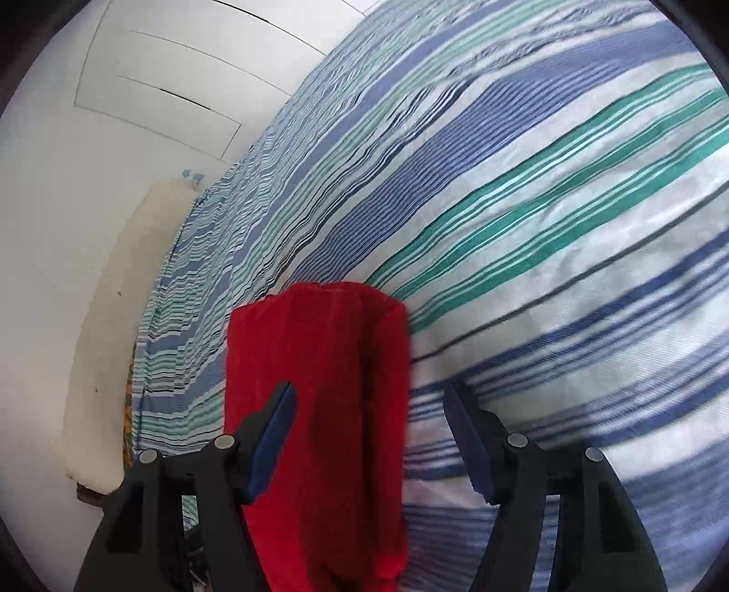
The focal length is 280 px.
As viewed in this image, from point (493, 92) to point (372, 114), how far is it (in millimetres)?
137

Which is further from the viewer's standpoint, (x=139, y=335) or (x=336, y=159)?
(x=139, y=335)

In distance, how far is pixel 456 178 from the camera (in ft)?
0.411

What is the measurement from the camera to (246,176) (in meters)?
0.830

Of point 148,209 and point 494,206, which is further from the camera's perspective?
point 148,209

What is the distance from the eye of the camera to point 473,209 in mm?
118

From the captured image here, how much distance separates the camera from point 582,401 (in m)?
0.071

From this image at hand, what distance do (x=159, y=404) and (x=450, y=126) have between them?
94.1 cm

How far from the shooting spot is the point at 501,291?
0.338 ft

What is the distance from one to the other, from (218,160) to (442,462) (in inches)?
91.90

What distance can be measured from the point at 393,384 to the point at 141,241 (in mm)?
1466

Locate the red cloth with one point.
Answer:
[328, 387]

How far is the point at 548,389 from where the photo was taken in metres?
0.083

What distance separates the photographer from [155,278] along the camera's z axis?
98.4 centimetres

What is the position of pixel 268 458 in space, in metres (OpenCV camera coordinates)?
(-0.033, 0.049, 0.079)

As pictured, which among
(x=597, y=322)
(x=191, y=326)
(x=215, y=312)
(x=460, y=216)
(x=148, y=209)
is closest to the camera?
(x=597, y=322)

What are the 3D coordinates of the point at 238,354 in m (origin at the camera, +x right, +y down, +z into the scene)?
(-0.107, 0.036, 0.213)

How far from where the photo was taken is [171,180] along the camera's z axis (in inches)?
48.14
